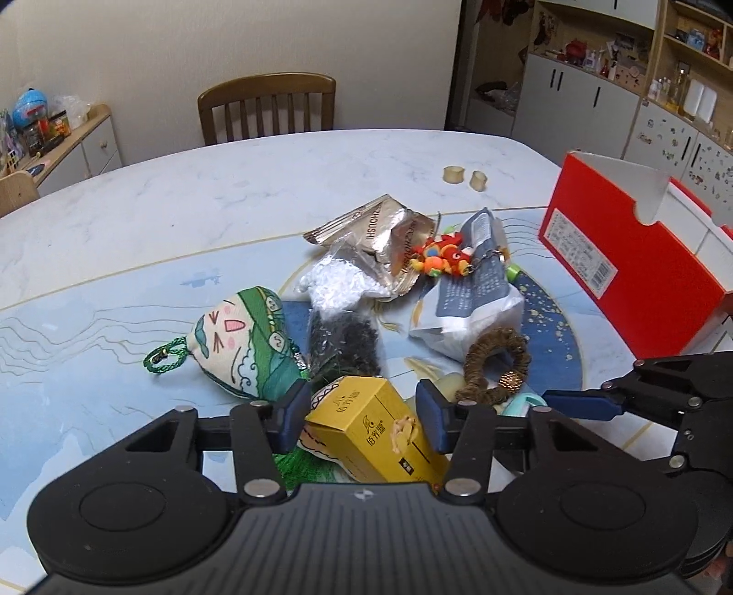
(1) Report the depth value at the white-and-blue pouch located at [472, 298]. I need it in mm.
Solution: 214 millimetres
(2) In terms of distance to the camera, which is greater: the yellow carton located at [371, 426] or the foil wrapper located at [380, 238]?
Solution: The foil wrapper
(3) How far is the foil wrapper located at [380, 238] away from the yellow carton located at [371, 426]? I need it in mm.
Solution: 171 millimetres
(4) More than 100 millimetres between the camera and the green-and-white sachet located at [243, 339]? Answer yes or no.
Solution: Yes
(5) Q: distance between the white-and-blue pouch located at [472, 298] and the green-and-white sachet located at [243, 339]? I need it in mm.
Solution: 143 millimetres
(6) Measure how far point [466, 280] and point [280, 278] are from each other. I need it in mm.
Solution: 150 millimetres
(7) Check which of point [504, 279] and point [531, 287] is farther from the camera.
Solution: Point [531, 287]
(8) What's farther from the viewpoint: point [466, 280] or point [522, 172]?
Solution: Point [522, 172]
